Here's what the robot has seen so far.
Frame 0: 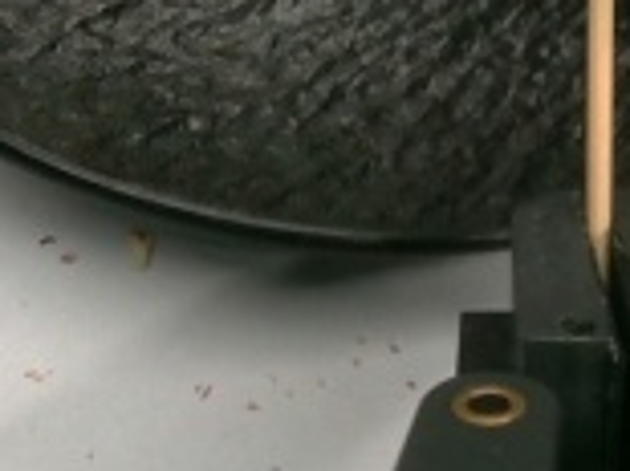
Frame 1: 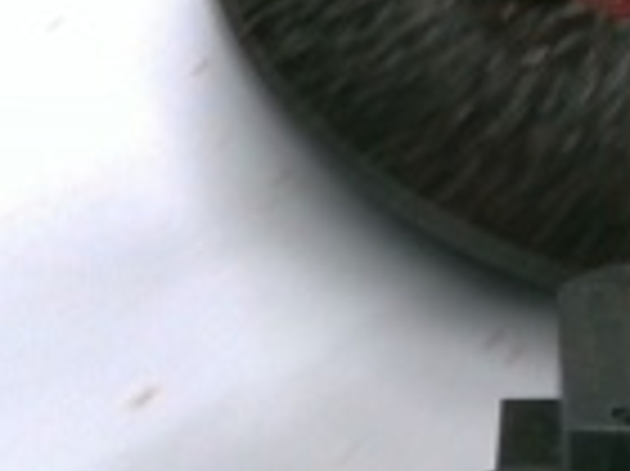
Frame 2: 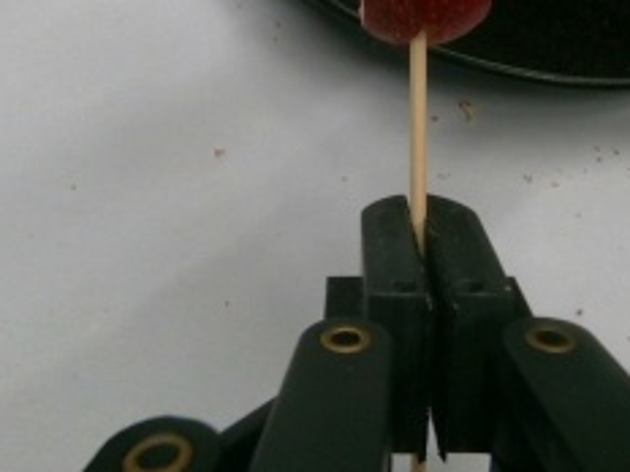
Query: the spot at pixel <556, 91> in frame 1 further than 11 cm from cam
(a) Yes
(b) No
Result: (a) Yes
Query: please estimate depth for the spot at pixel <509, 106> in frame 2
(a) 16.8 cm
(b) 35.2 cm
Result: (a) 16.8 cm
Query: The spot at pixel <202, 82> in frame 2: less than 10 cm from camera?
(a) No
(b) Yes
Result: (a) No
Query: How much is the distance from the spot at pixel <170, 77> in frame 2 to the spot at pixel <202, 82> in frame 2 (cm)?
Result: 1.0 cm
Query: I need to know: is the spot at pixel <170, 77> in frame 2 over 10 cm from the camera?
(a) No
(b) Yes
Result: (b) Yes
